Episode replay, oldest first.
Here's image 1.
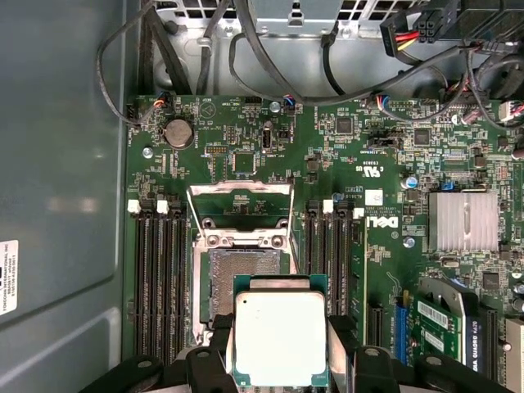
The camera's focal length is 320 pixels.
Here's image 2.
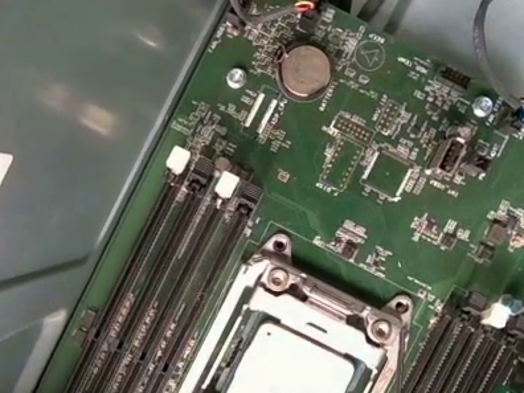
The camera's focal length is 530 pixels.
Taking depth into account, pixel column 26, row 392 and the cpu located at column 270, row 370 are 101 millimeters apart.
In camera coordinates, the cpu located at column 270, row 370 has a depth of 204 millimeters.
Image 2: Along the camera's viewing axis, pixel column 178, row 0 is 166 millimeters out.
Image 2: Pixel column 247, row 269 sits 209 millimeters from the camera.
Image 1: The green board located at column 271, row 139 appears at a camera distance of 232 millimeters.
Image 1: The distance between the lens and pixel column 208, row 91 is 259 millimeters.
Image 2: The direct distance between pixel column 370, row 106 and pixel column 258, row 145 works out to 48 millimeters.
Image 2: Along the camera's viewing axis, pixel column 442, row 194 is 213 millimeters out.
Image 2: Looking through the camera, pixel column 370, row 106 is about 214 millimeters away.
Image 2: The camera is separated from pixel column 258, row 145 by 214 millimeters.
